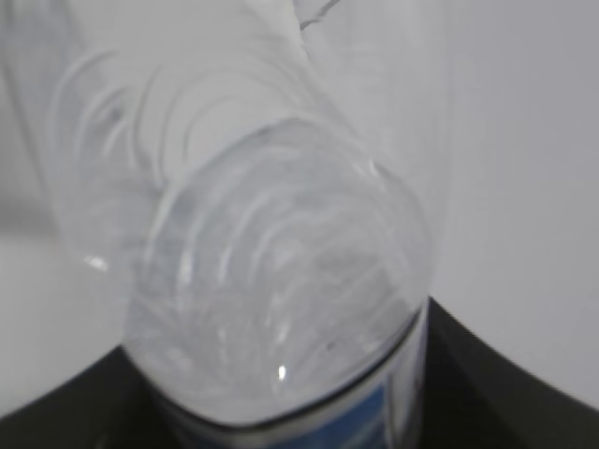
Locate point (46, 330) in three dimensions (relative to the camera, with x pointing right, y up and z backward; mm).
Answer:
(-105, -51, -191)

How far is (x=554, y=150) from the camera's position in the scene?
0.306m

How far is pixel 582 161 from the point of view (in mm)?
294

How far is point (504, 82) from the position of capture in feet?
1.088

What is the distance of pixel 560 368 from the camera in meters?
0.292

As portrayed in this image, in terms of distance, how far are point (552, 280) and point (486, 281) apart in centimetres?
4.2

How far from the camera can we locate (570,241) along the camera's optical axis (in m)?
0.295

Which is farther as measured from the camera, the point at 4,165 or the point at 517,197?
the point at 517,197

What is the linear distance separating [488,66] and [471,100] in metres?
0.026

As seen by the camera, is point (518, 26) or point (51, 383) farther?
point (518, 26)

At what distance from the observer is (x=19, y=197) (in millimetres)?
204

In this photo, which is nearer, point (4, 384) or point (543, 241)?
point (4, 384)

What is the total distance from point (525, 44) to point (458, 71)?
0.160 ft

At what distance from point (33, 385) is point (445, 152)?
29.4cm

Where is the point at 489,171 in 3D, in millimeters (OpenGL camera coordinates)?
(135, 26, -333)

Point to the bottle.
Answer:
[282,282]

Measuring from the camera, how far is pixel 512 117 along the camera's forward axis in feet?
1.068

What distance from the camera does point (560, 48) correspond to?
30.8cm
